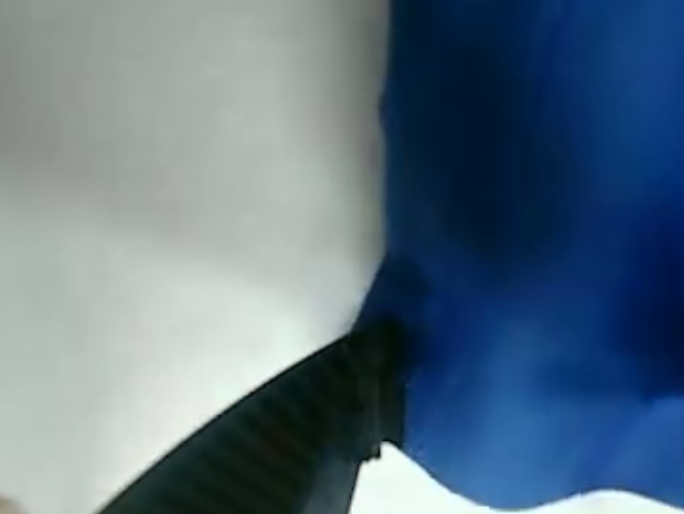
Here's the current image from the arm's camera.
The camera sees the spot at [287, 174] at a depth of 11.9 centimeters.
The camera sees the spot at [442, 159] at a depth of 11.0 centimeters.
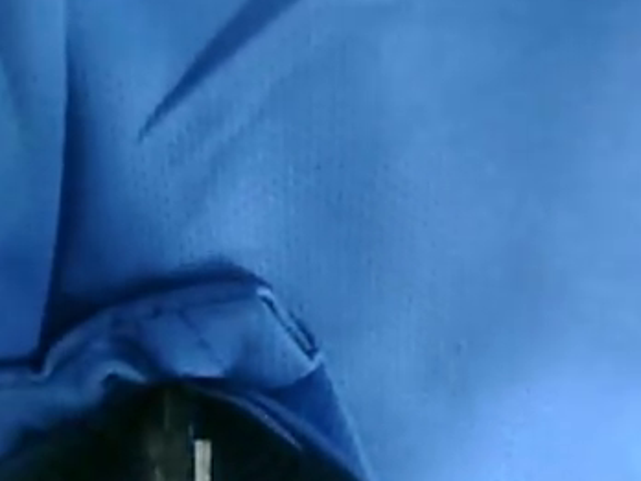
The camera sees the spot at [37, 352] at a depth of 11.5 centimeters.
The camera sees the spot at [601, 142] at a depth of 11.2 centimeters.
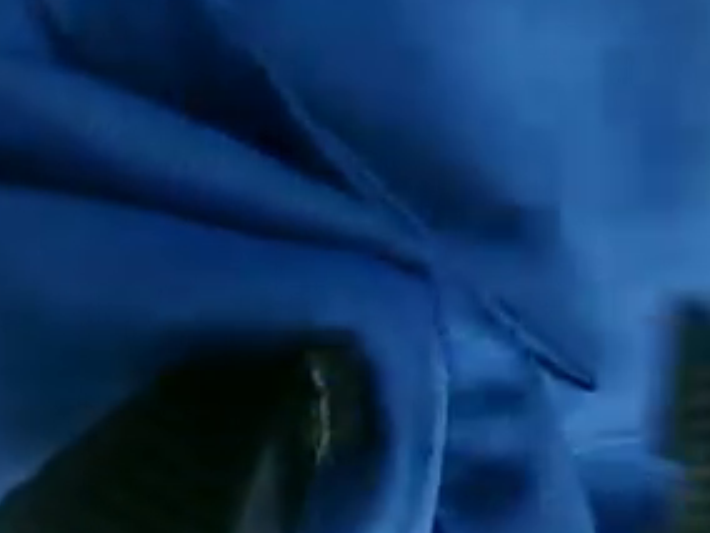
The camera sees the spot at [571, 178] at a depth of 13.7 centimeters.
The camera sees the spot at [176, 474] at a depth of 10.1 centimeters.
